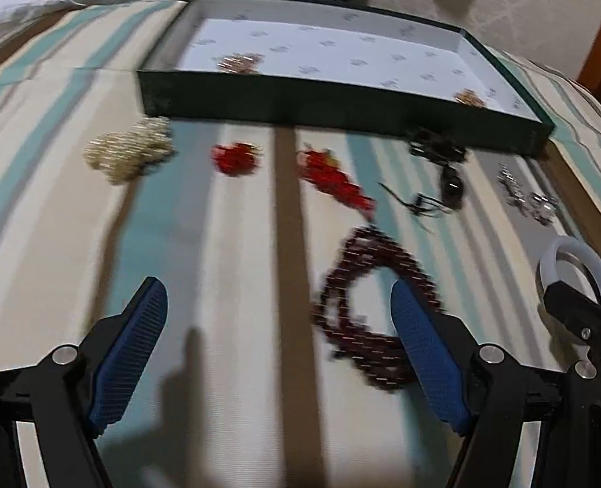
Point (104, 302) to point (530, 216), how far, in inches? ~10.5 in
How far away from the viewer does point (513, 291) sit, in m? That's 0.178 m.
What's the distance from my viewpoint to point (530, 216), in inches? Roughly 8.6 in.
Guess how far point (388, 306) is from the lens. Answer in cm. 16.3 cm, roughly.
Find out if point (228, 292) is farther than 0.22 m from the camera no
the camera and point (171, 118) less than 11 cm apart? no
